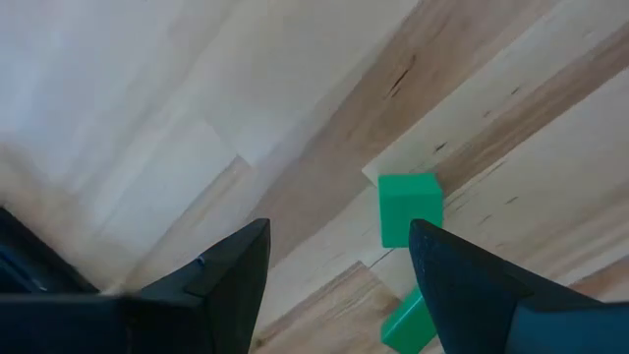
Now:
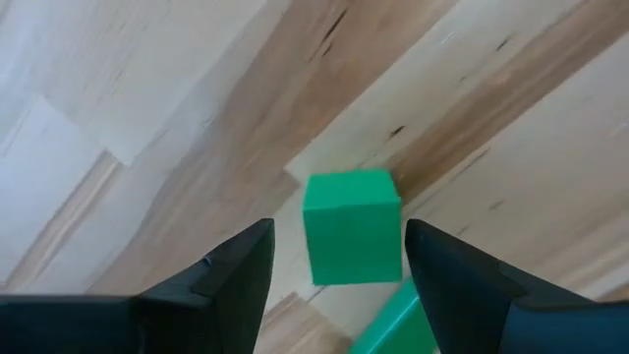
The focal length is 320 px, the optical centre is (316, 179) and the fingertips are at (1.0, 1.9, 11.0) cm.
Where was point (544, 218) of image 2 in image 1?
[551, 210]
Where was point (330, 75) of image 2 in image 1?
[395, 110]
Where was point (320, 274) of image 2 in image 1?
[388, 240]
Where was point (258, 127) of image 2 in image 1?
[345, 142]
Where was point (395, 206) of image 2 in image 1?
[439, 196]
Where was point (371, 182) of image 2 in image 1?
[421, 180]
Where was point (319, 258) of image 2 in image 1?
[387, 229]
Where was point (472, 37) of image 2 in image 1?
[494, 86]
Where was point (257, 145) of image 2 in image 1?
[343, 153]
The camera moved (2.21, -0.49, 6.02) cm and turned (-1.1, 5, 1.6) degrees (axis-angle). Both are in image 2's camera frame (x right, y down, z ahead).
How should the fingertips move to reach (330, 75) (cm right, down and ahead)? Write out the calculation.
In image 1: (395, 110)
Lens distortion: small
Corrected for the turn = (395, 110) rotated by (1.1, -5, -1.6) degrees = (364, 103)
Shift in x = 364 - 330 = 34 px
Pixels from centre = 364 - 316 = 48 px
Depth = (focal length · move right - pixels from centre · move ahead) / shift = (320 · 2.21 - 48 · 6.02) / 34 = (707.2 - 288.96) / 34 = 418.24 / 34 = 12.3 cm
Right of the camera = (x - centre x) · depth / focal length = (330 - 316) · 12.3 / 320 = 0.5 cm
Down from the camera = (y - centre y) · depth / focal length = (75 - 179) · 12.3 / 320 = -4.0 cm
Offset = (right, down, depth) - fingertips = (0.5, -4.0, 12.3) - (1.0, 1.9, 11.0) = (-0.5, -5.9, 1.3) cm
Between the fingers? no
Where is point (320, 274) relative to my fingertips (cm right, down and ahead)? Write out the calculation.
In image 1: (388, 240)
Lens distortion: small
Corrected for the turn = (388, 240) rotated by (1.1, -5, -1.6) degrees = (361, 231)
Shift in y = 231 - 274 = -43 px
Pixels from centre = 231 - 179 = 52 px
Depth = (focal length · move down - pixels from centre · move ahead) / shift = (320 · (-0.49) - 52 · 6.02) / (-43) = (-156.8 - 313.04) / (-43) = -469.84 / (-43) = 10.9 cm
Right of the camera = (x - centre x) · depth / focal length = (320 - 316) · 10.9 / 320 = 0.1 cm
Down from the camera = (y - centre y) · depth / focal length = (274 - 179) · 10.9 / 320 = 3.2 cm
Offset = (right, down, depth) - fingertips = (0.1, 3.2, 10.9) - (1.0, 1.9, 11.0) = (-0.9, 1.3, -0.1) cm
Between the fingers? maybe
